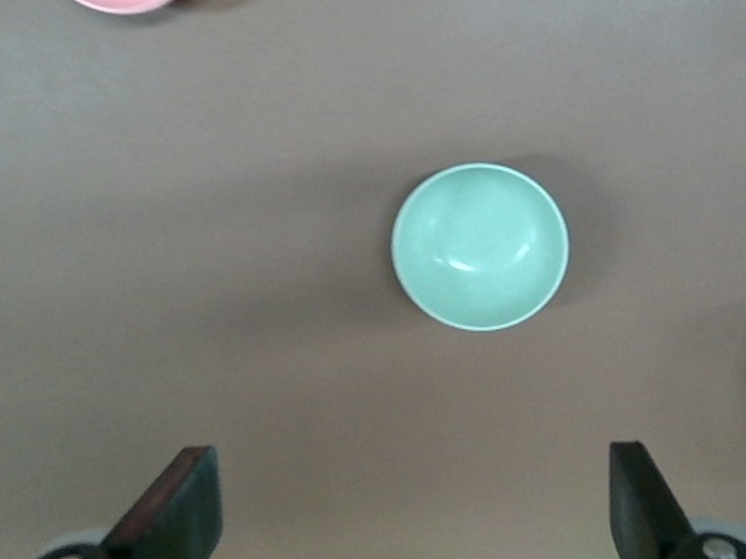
[request] How far forward until the jaws are level with the green bowl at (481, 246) in centimetres? Number only.
[reply] 39.9
[request] The green bowl, left or right of the fingertips, and how much in centimetres? Number only. Count right as positive.
[reply] 3.2
